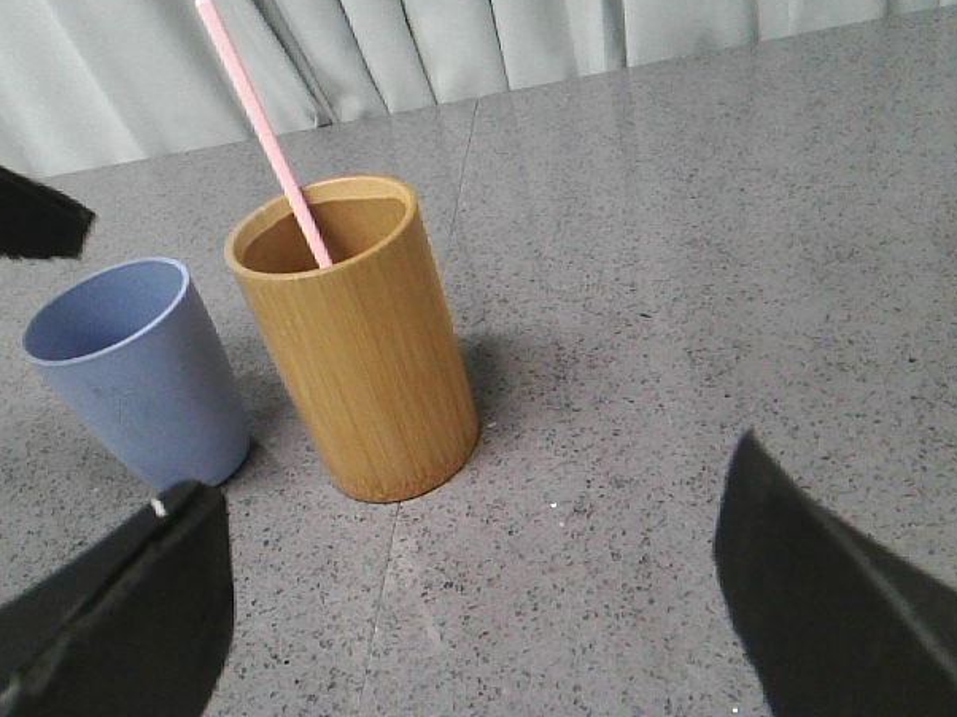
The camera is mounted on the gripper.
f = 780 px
- Based on the hand-eye camera, up or down to aim at the pale pink chopstick?
- up
- Depth estimate for the pale pink chopstick, please. Say it as you would aloud.
- thirty-one centimetres
- Tell me whether the blue cup located at (127, 347) sits left of the fingers.
- yes
- teleop check: sideways distance from claw to the pale pink chopstick? Say it as you would aloud.
- left ten centimetres
